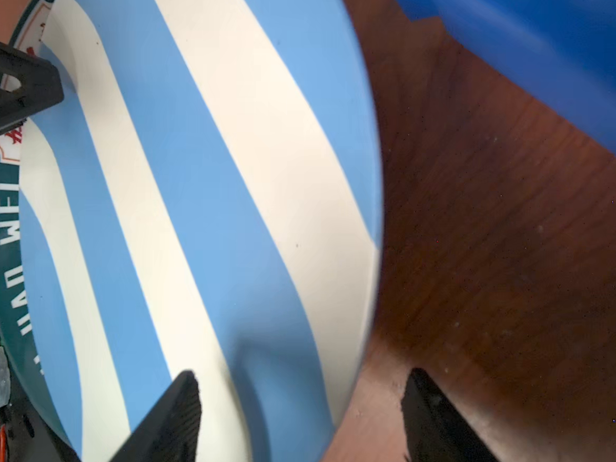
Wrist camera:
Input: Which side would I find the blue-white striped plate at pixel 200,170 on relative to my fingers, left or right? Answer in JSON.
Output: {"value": "left"}
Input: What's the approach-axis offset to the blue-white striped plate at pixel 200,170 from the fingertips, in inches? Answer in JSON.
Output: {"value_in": 1.5}
